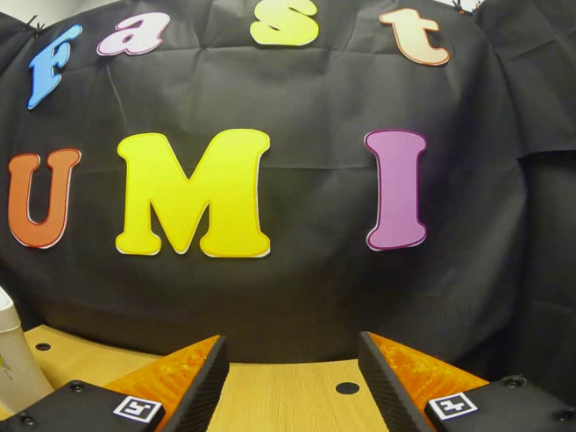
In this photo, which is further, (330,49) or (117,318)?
(330,49)

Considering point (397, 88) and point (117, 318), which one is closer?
point (117, 318)

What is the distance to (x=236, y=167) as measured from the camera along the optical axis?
569 millimetres

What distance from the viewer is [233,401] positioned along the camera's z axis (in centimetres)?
46.3

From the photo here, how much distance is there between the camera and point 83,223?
533 millimetres

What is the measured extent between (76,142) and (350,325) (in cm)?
84.5

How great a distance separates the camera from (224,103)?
1.942ft

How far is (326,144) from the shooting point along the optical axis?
598 mm

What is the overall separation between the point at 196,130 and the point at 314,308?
0.52 meters

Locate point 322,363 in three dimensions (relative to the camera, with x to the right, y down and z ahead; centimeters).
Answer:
(8.8, 43.6, 63.9)

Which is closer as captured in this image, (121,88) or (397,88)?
(121,88)

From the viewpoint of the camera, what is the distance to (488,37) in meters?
0.66

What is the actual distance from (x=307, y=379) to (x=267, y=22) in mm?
1096

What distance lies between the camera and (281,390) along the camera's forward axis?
0.52 m

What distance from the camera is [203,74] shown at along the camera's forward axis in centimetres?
60.1

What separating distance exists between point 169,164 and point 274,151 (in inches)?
9.05

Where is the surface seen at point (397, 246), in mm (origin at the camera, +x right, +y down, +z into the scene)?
(244, 78, 590)

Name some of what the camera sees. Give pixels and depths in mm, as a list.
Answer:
- desktop (293, 416): 425 mm
